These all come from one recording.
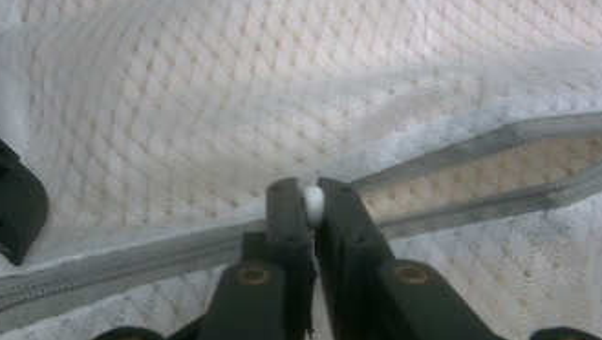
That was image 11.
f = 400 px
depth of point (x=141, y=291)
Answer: 93 millimetres
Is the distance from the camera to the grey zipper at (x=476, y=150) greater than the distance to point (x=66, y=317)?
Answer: yes
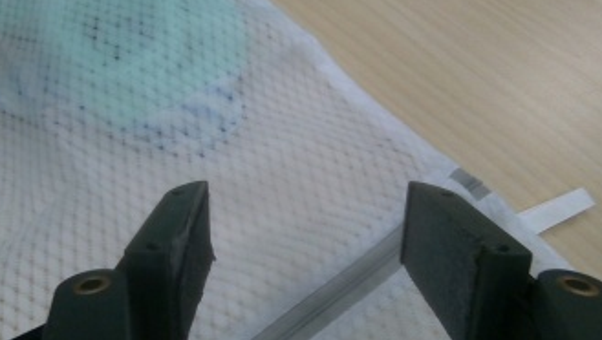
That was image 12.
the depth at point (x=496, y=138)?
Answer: 214 millimetres
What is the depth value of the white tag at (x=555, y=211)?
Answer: 193 millimetres
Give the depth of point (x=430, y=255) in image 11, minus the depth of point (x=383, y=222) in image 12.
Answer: -61 millimetres
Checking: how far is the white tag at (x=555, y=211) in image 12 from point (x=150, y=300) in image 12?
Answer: 192 millimetres
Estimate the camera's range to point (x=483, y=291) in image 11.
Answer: 120 millimetres
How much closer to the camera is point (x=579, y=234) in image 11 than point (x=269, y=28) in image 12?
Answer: 104 millimetres
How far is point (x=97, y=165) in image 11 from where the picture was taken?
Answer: 130 millimetres
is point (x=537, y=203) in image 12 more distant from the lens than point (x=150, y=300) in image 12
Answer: yes
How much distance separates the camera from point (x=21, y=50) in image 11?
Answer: 139 millimetres
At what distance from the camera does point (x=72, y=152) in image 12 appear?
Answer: 191 millimetres
